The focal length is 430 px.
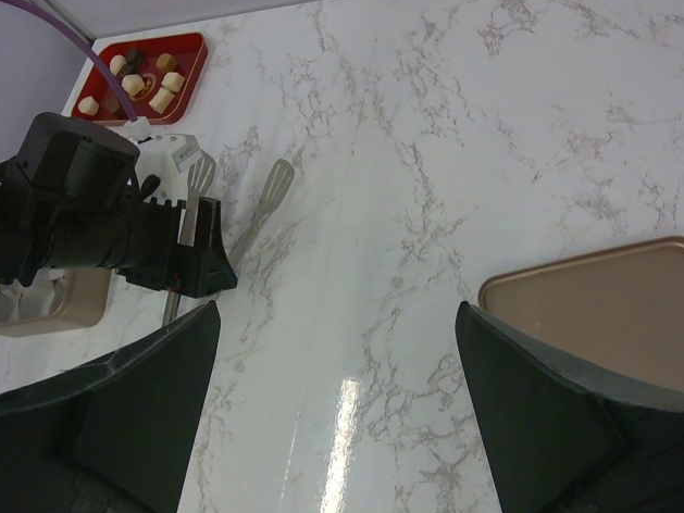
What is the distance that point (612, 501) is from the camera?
0.222ft

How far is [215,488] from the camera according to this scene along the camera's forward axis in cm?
42.4

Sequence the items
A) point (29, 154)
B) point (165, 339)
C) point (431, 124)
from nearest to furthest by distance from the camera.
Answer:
point (165, 339) → point (29, 154) → point (431, 124)

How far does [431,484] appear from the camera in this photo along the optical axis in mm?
361

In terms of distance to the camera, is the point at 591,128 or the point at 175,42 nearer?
the point at 591,128

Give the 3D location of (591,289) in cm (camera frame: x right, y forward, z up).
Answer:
(21.7, 36.9, -2.9)

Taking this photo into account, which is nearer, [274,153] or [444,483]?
[444,483]

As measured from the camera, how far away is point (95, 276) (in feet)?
1.809

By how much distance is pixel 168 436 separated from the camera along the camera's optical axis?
0.349 ft

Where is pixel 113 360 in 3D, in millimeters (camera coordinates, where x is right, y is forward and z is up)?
(-52, 96, -24)

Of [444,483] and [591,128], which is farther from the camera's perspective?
[591,128]

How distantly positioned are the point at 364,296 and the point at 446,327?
0.088 metres

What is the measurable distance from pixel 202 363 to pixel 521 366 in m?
0.093

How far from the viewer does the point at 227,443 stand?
1.431 ft

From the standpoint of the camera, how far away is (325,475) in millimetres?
393

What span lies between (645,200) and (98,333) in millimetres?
633

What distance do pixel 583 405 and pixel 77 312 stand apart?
23.17 inches

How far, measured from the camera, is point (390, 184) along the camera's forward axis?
47.7 cm

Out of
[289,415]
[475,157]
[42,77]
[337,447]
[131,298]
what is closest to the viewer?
[337,447]

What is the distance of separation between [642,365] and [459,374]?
144 millimetres

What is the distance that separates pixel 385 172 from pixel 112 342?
0.401m

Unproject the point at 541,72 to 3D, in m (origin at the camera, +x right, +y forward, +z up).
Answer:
(0.218, 0.462, 0.202)

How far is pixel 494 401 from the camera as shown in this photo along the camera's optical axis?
114mm
